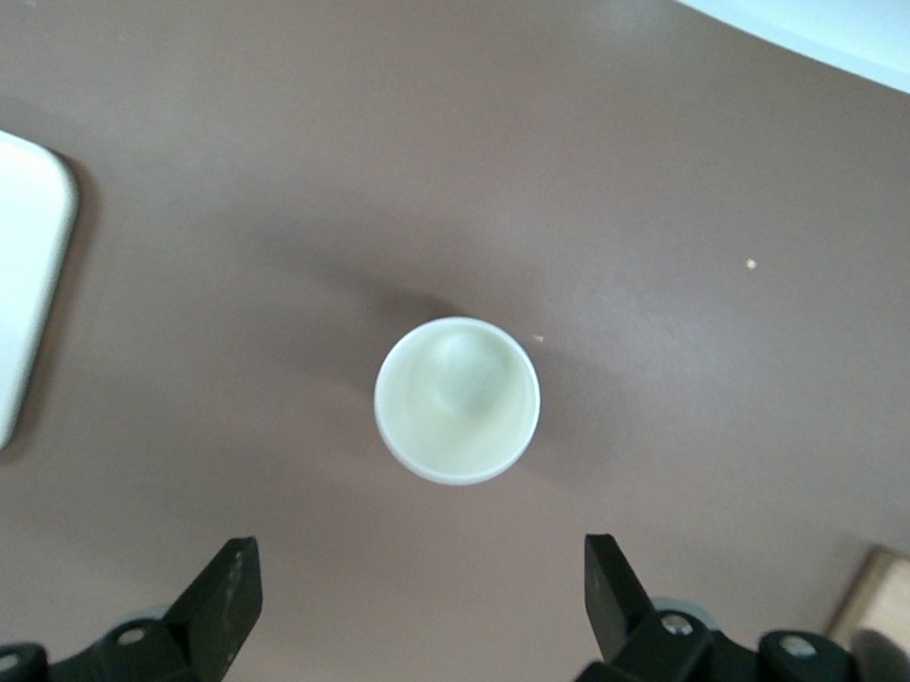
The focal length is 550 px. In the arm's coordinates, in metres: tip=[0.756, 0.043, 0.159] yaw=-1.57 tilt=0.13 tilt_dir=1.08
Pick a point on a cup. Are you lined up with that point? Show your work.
Cup: at (457, 398)
Where the gripper would land: (470, 428)
Error right in the image ~ -0.008 m
Error up in the image ~ 0.017 m
Image right, in the arm's axes = (cos(yaw), sin(yaw)) = (cos(-1.57), sin(-1.57)) = (0.001, -1.000)
Image up, in the arm's axes = (-sin(yaw), cos(yaw)) = (1.000, 0.001)
Move = error right * image right + error up * image up = -0.008 * (0.001, -1.000) + 0.017 * (1.000, 0.001) = (0.017, 0.008) m
Target = tip + move = (0.756, 0.043) + (0.017, 0.008) = (0.773, 0.051) m
Length of the move = sqrt(0.017**2 + 0.008**2) = 0.019 m
Lined up (within 0.02 m)? 0.019 < 0.02, so yes
